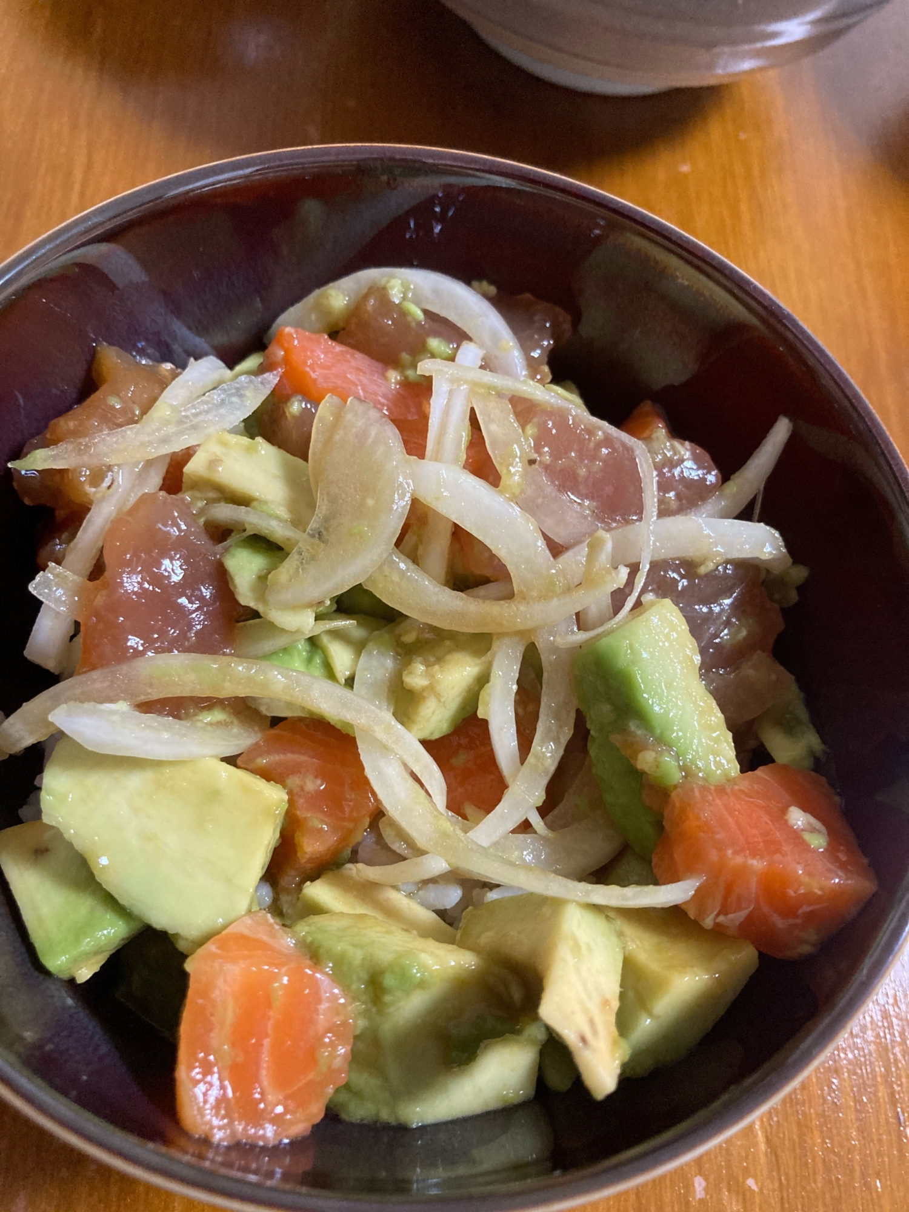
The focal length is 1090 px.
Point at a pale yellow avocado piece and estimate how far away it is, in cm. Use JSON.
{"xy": [424, 1024], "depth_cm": 14.6}
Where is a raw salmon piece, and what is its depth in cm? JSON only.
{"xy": [259, 1036], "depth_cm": 14.2}
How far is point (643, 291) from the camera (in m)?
0.191
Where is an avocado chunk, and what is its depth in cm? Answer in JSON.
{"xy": [648, 715], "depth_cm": 15.5}
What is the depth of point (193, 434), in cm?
17.4
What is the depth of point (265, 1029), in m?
0.142
